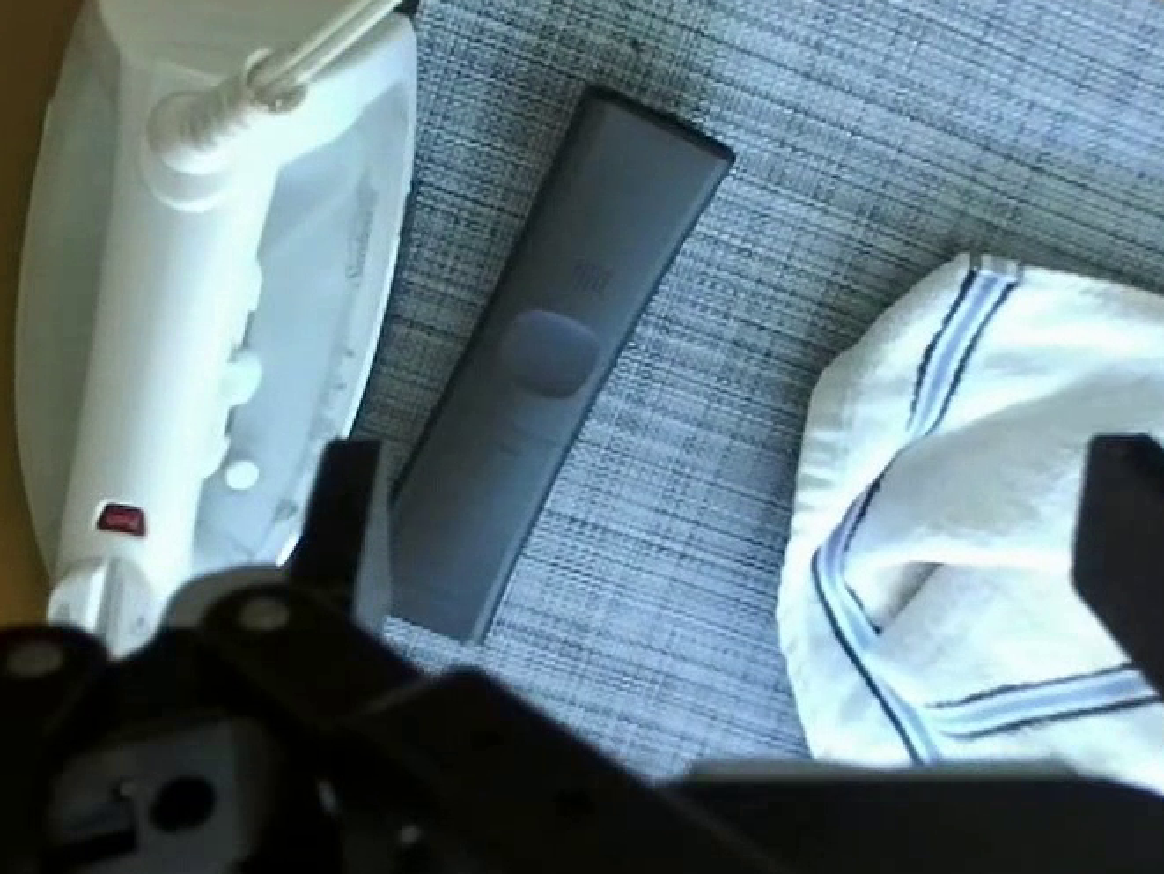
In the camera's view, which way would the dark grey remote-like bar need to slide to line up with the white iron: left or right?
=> left
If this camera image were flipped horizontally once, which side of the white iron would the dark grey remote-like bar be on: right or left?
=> left
